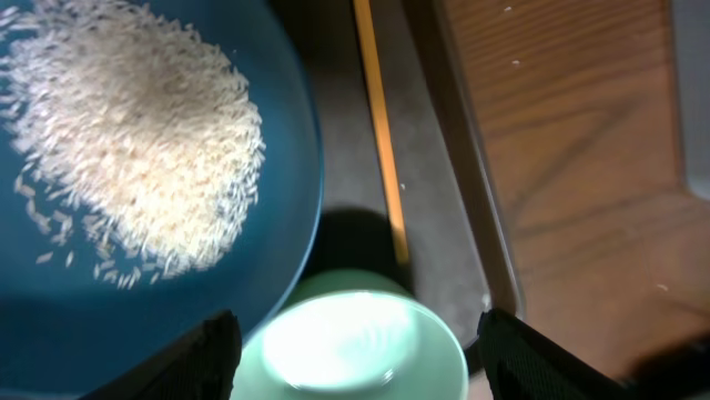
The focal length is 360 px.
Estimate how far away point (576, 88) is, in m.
0.199
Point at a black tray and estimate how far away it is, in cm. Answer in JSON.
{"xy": [459, 273], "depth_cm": 21.8}
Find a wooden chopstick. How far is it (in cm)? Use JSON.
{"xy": [395, 221], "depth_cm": 20.1}
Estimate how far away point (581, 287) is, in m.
0.237
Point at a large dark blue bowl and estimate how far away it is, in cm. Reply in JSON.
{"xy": [82, 328], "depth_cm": 17.9}
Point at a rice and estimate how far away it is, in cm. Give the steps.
Pixel: (137, 131)
Opposite edges: (11, 141), (262, 141)
Size in pixels = 262 − 11 = 251 px
Actual size ≈ 11.2 cm
Distance from the camera = focal length × actual size ÷ size in pixels = 360 × 11.2 ÷ 251 = 16.1 cm
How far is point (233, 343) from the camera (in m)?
0.091
